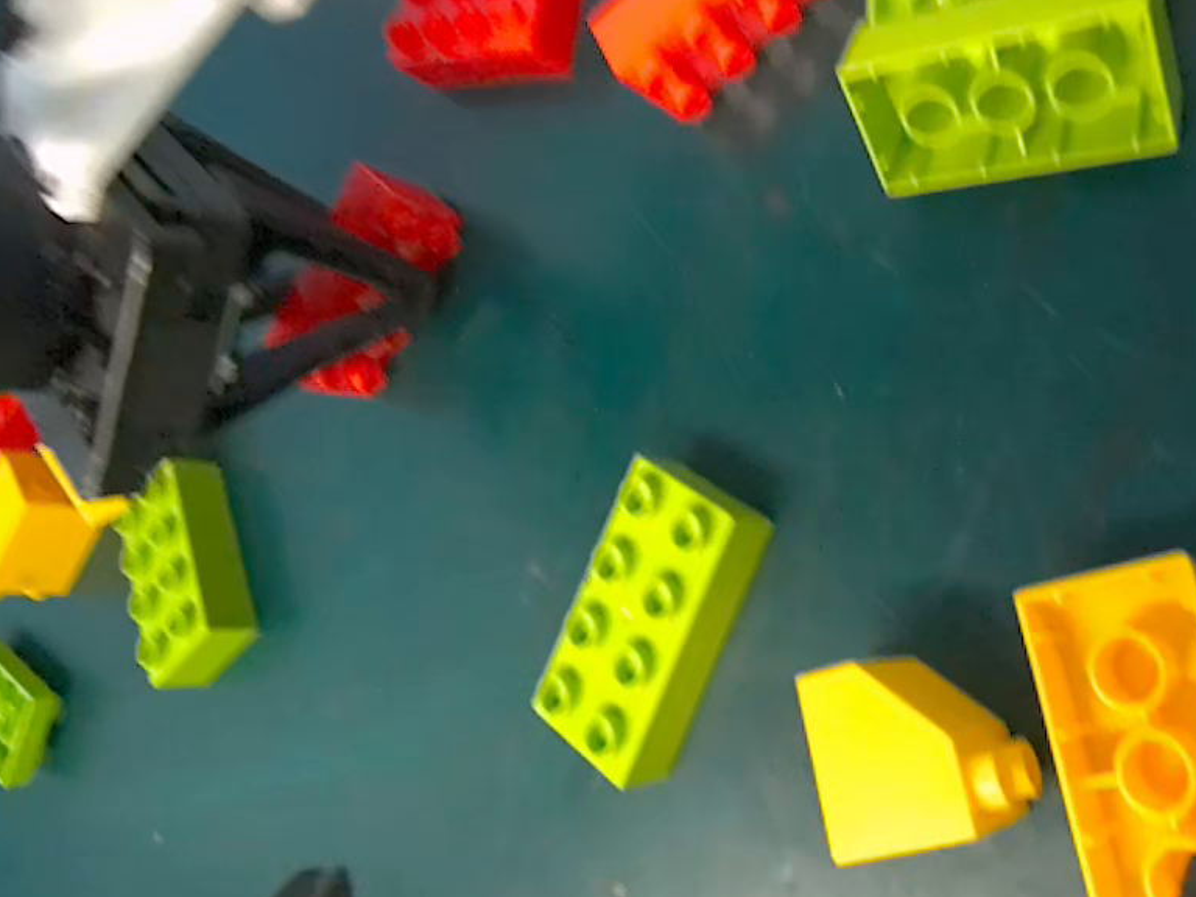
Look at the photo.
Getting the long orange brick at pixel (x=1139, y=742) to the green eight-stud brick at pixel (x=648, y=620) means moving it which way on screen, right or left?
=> left
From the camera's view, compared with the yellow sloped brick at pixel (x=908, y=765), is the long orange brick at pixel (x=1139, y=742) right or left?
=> right
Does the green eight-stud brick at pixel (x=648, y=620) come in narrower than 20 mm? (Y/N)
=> N
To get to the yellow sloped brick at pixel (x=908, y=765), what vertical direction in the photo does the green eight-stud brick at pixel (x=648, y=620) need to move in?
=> down
